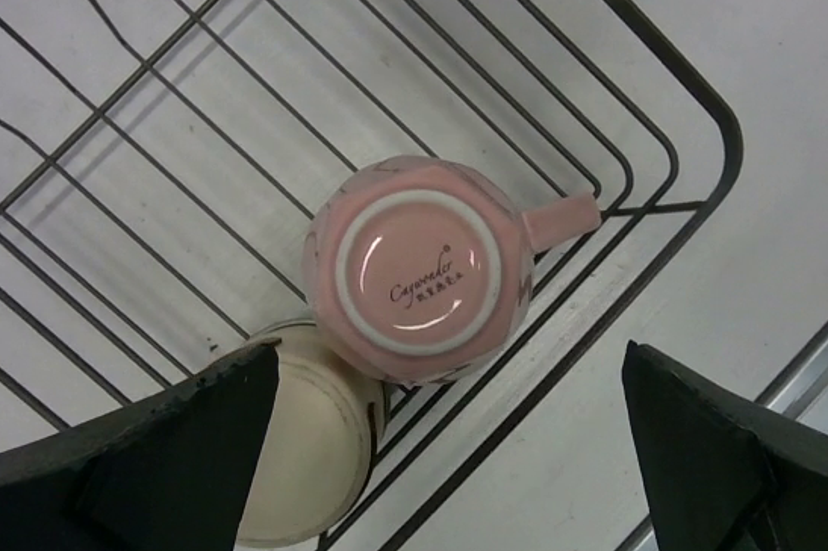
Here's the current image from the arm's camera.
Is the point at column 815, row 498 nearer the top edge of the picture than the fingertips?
No
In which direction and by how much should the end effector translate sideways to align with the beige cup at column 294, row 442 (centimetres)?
Left: 5.1 cm
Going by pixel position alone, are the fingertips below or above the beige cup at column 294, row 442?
Above
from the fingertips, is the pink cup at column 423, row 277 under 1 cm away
No
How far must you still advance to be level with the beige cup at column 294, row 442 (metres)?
0.009 m
